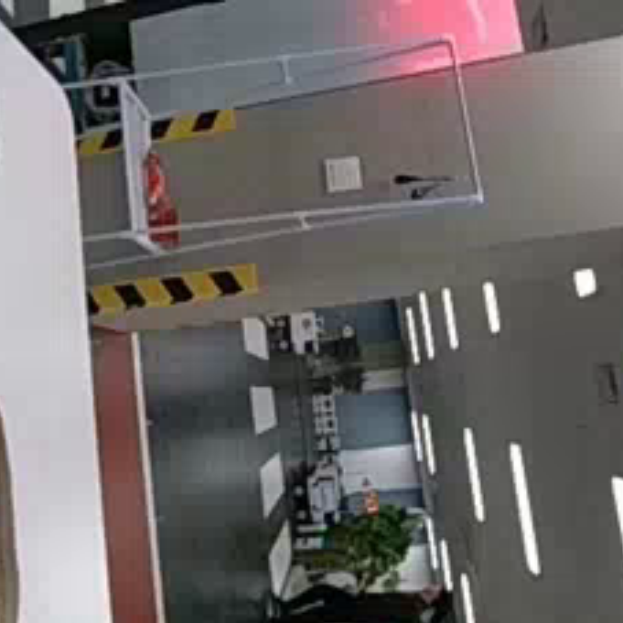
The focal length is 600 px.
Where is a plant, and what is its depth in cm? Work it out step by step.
Position in the image: (371, 539)
Edge pixels: (338, 566), (409, 538)
Span in the image = √((409 - 338)² + (566 - 538)²) = 76 px
Actual span ≈ 115.4 cm
Depth = focal length × actual span / span in the image = 600 × 115.4 / 76 = 911.1 cm
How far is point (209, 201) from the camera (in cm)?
229.7
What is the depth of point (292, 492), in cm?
914.1
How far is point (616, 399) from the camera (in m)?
3.68
